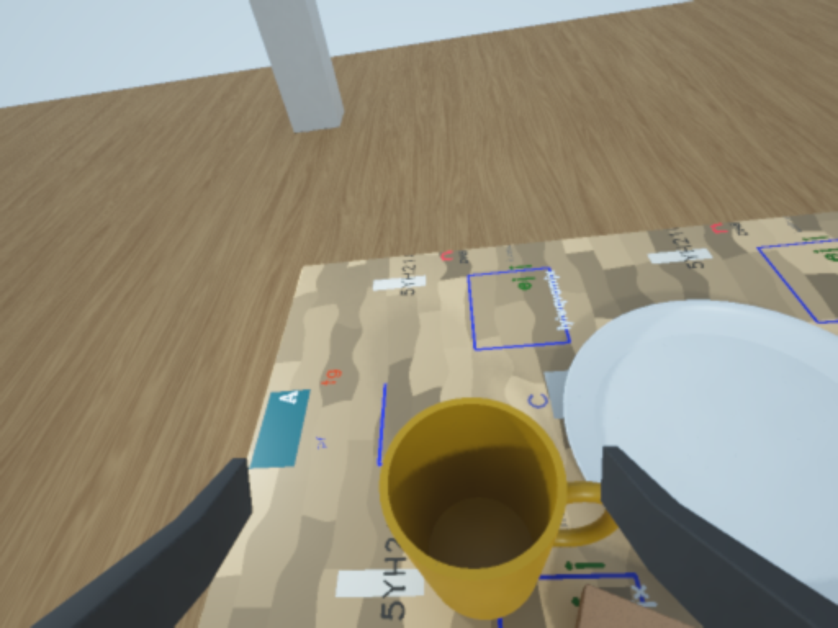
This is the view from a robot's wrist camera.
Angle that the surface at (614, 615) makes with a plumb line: 90°
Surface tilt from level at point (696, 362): 0°
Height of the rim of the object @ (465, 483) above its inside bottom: 110 millimetres
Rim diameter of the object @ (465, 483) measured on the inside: 80 millimetres
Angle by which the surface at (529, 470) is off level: 87°
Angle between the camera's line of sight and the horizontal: 46°
